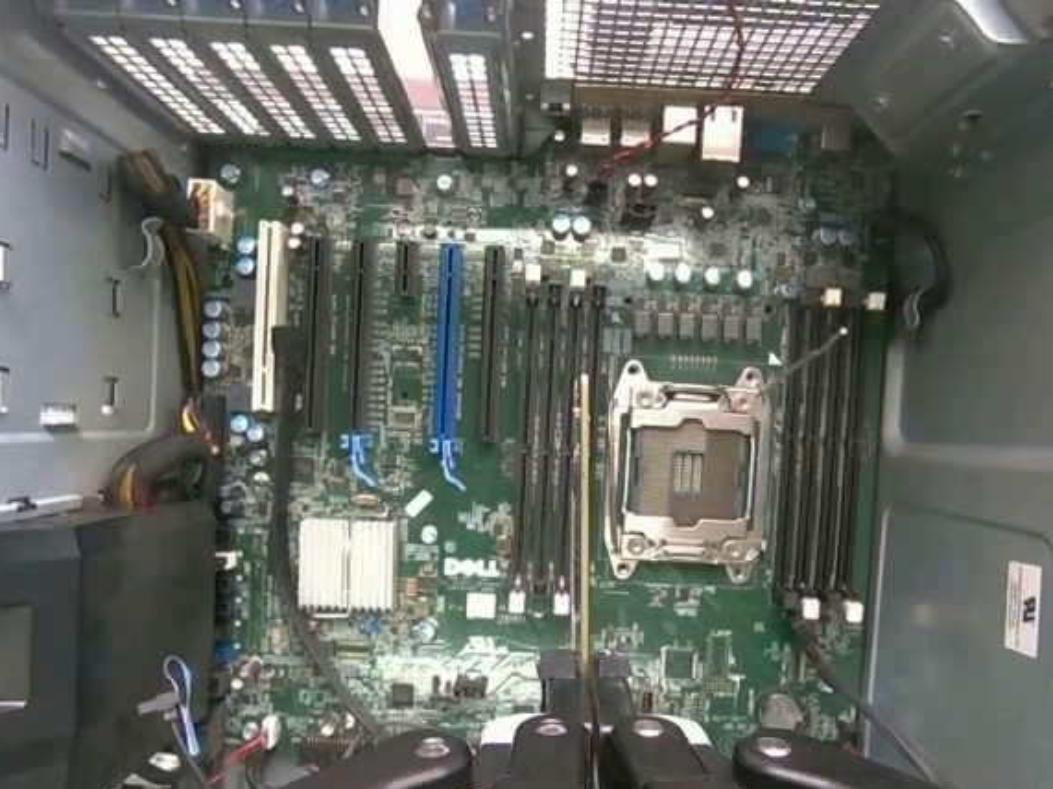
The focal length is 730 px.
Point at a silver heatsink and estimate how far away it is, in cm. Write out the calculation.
Pixel: (349, 563)
Edges: (297, 565), (397, 565)
Size in the image = 397 - 297 = 100 px
Physical size ≈ 4.7 cm
Distance from the camera = focal length · physical size / size in the image = 730 · 4.7 / 100 = 34.3 cm
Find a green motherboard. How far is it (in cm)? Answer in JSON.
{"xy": [391, 445], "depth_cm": 34.5}
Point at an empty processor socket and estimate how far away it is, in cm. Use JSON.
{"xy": [688, 471], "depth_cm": 34.4}
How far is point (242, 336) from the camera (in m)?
0.341
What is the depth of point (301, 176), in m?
0.339
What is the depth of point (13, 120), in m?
0.224
